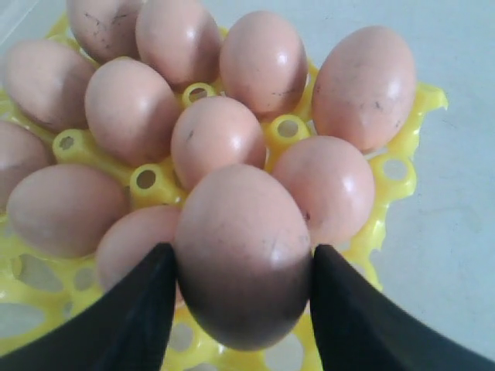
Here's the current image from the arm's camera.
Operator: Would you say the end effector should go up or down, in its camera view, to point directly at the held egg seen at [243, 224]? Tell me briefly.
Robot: Direction: up.
